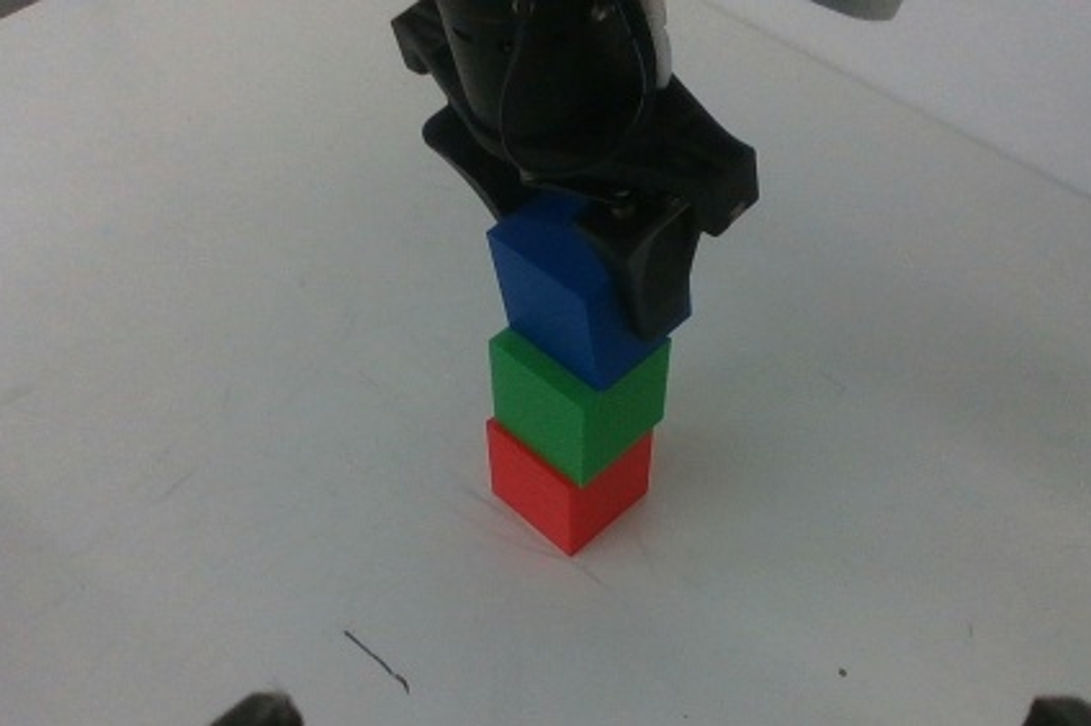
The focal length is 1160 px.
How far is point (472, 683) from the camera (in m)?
0.471
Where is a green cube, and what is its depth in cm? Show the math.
Pixel: (580, 423)
Edge pixels: (496, 404), (663, 416)
Span in pixels = √((663 - 496)² + (416 - 404)²) = 167 px
Real span ≈ 6.7 cm
Distance = focal length · real span / span in pixels = 1160 · 6.7 / 167 = 46.5 cm
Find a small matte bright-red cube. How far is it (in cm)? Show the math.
Pixel: (567, 511)
Edge pixels: (492, 484), (639, 496)
Span in pixels = √((639 - 492)² + (496 - 484)²) = 147 px
Real span ≈ 6.4 cm
Distance = focal length · real span / span in pixels = 1160 · 6.4 / 147 = 50.5 cm
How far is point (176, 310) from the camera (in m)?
0.578
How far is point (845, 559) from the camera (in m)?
0.511
